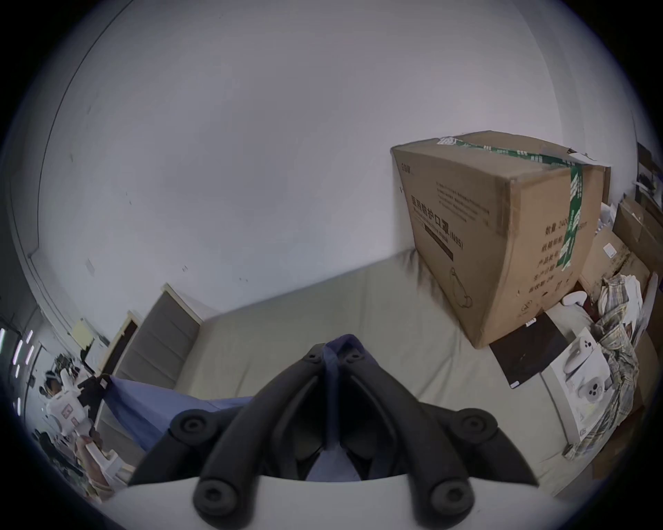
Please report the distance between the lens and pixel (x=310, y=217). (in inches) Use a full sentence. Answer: Pixel (x=310, y=217) lies at roughly 34 in from the camera.
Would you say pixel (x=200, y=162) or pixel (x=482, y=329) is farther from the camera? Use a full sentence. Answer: Of pixel (x=200, y=162) and pixel (x=482, y=329), the one with the larger depth is pixel (x=200, y=162).
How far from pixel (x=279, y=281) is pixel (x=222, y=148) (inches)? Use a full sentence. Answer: In the real scene, pixel (x=222, y=148) and pixel (x=279, y=281) are separated by 29 in, point to point.
